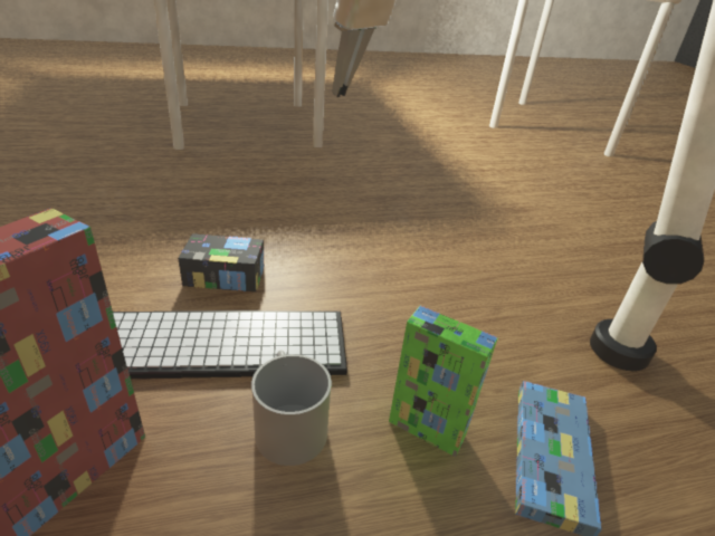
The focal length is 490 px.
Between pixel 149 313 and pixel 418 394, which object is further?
pixel 149 313

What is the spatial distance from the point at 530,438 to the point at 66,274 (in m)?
0.54

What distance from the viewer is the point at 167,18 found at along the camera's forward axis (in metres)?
1.14

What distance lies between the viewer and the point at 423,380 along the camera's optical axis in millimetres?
571

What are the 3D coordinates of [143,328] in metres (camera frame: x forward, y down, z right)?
(0.723, 0.090, -0.315)

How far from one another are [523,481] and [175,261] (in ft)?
2.20

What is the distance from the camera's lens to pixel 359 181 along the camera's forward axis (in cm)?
124.5

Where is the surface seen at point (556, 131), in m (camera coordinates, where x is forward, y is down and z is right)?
(1.720, -0.480, 0.699)

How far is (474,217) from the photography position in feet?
3.72

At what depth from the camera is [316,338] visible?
734 mm

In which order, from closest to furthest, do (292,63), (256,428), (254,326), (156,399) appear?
1. (256,428)
2. (156,399)
3. (254,326)
4. (292,63)

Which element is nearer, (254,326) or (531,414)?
(531,414)

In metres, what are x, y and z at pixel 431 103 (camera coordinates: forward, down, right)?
(1.881, -0.632, 0.285)

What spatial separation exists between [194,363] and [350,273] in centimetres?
33.9

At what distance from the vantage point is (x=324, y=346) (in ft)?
2.37

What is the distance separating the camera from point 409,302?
85.3cm

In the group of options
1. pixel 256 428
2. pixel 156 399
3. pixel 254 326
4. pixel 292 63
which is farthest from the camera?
pixel 292 63

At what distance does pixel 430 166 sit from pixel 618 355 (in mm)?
767

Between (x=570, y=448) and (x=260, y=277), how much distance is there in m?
0.55

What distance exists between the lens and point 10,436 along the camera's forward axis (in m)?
0.43

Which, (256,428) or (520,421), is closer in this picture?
(256,428)

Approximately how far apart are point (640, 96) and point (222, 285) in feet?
7.33

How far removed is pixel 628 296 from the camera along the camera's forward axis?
28.72 inches
